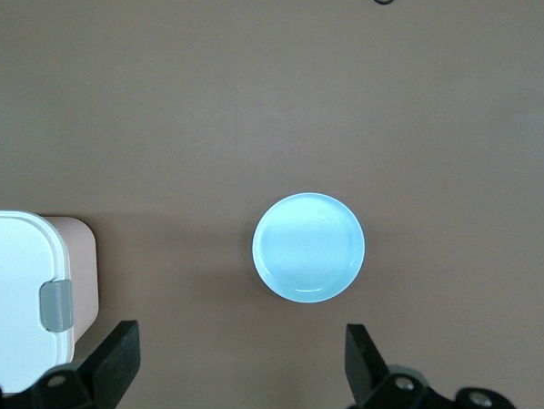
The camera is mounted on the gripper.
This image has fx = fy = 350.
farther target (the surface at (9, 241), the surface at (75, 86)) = surface at (75, 86)
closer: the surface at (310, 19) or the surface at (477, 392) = surface at (477, 392)
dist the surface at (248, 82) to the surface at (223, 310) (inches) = 15.1
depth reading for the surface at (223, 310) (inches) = 23.9
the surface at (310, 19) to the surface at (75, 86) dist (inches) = 15.6
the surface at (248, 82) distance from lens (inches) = 22.4
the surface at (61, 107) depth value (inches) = 22.3
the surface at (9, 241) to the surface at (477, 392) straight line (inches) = 20.1
